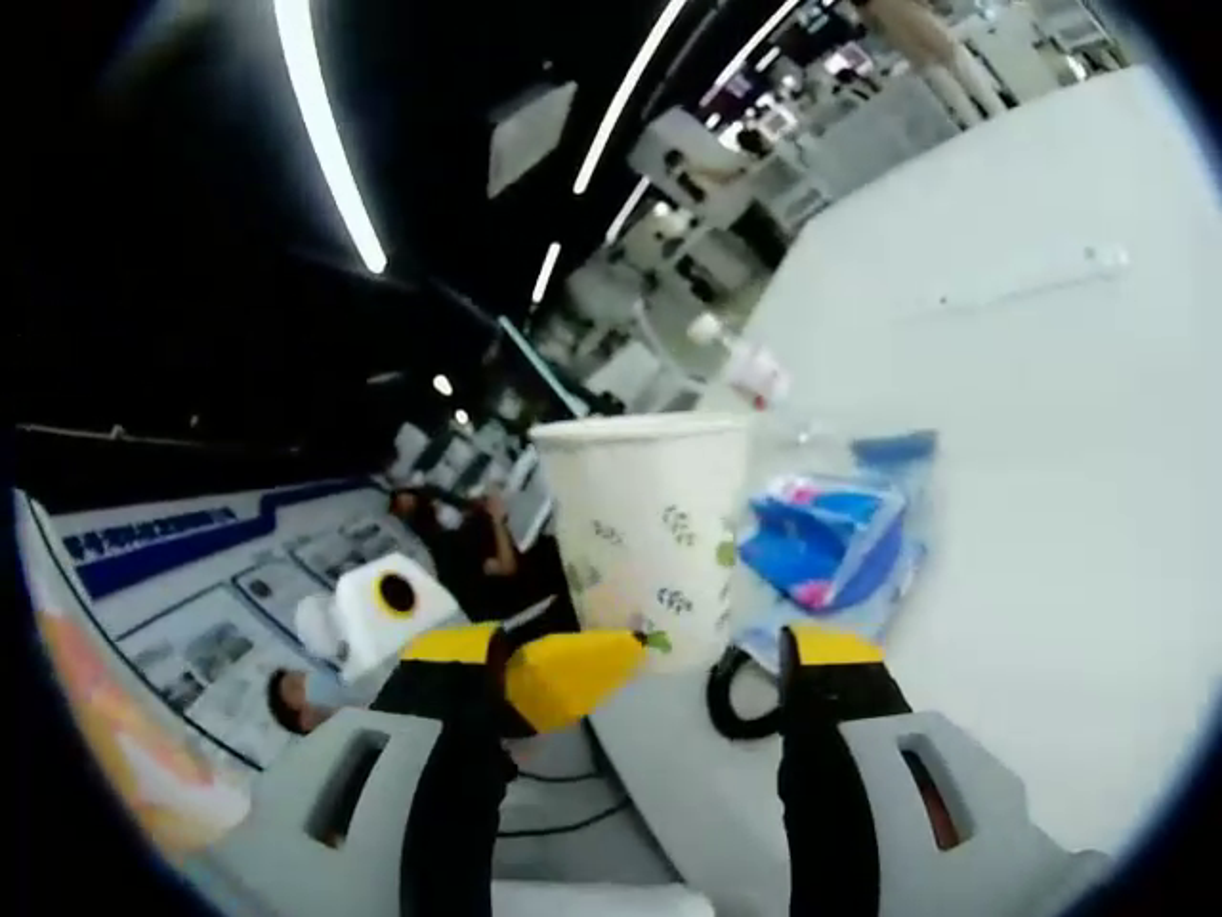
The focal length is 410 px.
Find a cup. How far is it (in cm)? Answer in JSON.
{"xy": [646, 486], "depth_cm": 9.8}
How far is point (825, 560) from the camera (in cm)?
26.4
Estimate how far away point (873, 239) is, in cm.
55.3
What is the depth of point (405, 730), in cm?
5.2
